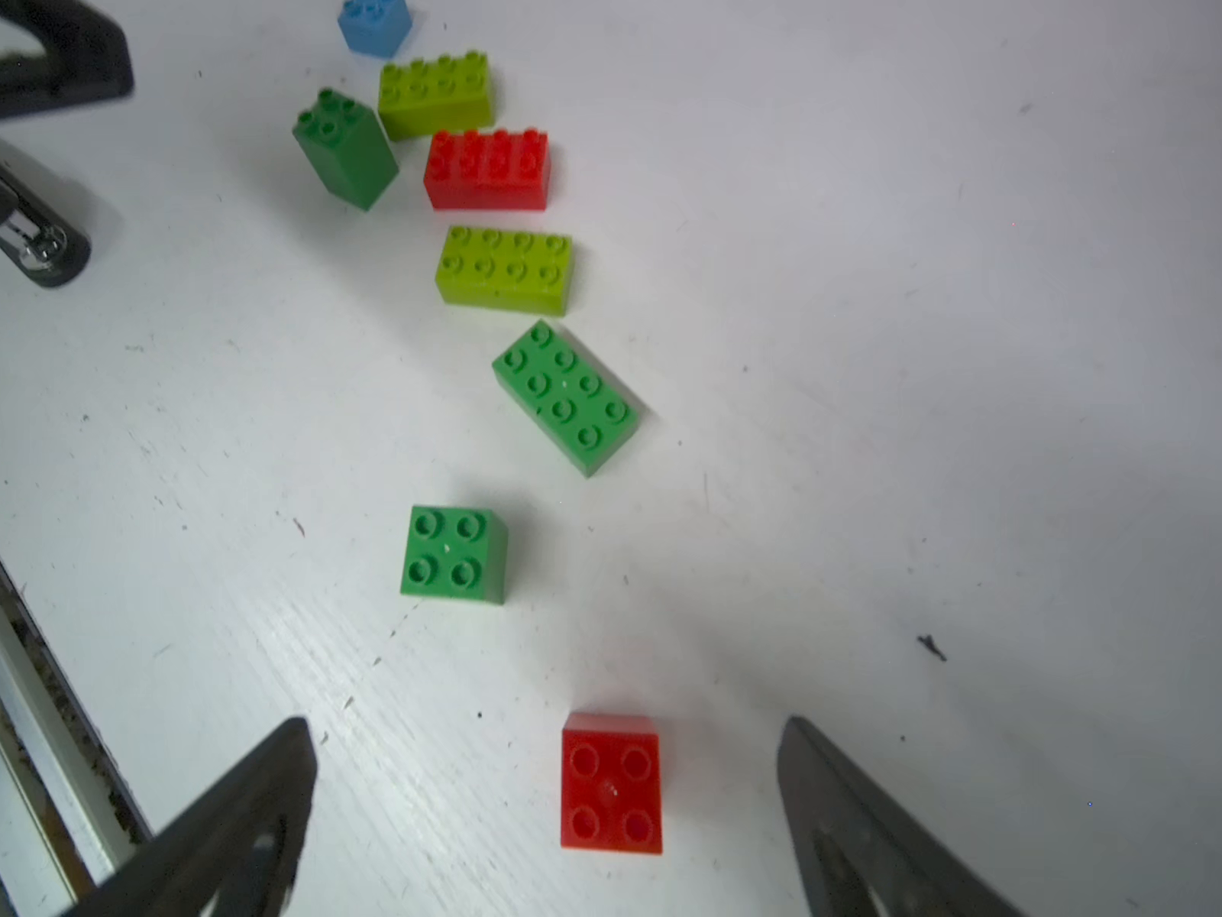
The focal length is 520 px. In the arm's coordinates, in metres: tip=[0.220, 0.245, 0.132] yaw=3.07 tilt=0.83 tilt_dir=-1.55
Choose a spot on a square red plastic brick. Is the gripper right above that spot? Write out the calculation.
Square red plastic brick: pixel (609, 746)
Where the gripper would land: (569, 704)
Offset right in the image ≈ 0.014 m
Offset up in the image ≈ -0.009 m
Image right, in the arm's axes = (cos(yaw), sin(yaw)) = (cos(3.07), sin(3.07)) = (-0.997, 0.072)
Image up, in the arm's axes = (-sin(yaw), cos(yaw)) = (-0.072, -0.997)
Move = offset right · image right + offset up · image up = 0.014 · (-0.997, 0.072) + (-0.009) · (-0.072, -0.997) = (-0.013, 0.010) m
Goal = tip + move = (0.220, 0.245) + (-0.013, 0.010) = (0.207, 0.255) m
Distance to move = √((-0.013)² + 0.010²) = 0.016 m
Lined up (within 0.02 m)? 0.016 < 0.02, so yes
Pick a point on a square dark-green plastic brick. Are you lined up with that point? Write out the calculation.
Square dark-green plastic brick: pixel (457, 539)
Where the gripper would land: (569, 704)
Offset right in the image ≈ -0.039 m
Offset up in the image ≈ 0.054 m
Image right, in the arm's axes = (cos(yaw), sin(yaw)) = (cos(3.07), sin(3.07)) = (-0.997, 0.072)
Image up, in the arm's axes = (-sin(yaw), cos(yaw)) = (-0.072, -0.997)
Move = offset right · image right + offset up · image up = -0.039 · (-0.997, 0.072) + 0.054 · (-0.072, -0.997) = (0.035, -0.057) m
Goal = tip + move = (0.220, 0.245) + (0.035, -0.057) = (0.255, 0.188) m
Distance to move = √(0.035² + (-0.057)²) = 0.067 m
Lined up (within 0.02 m)? 0.067 ≥ 0.02, so no
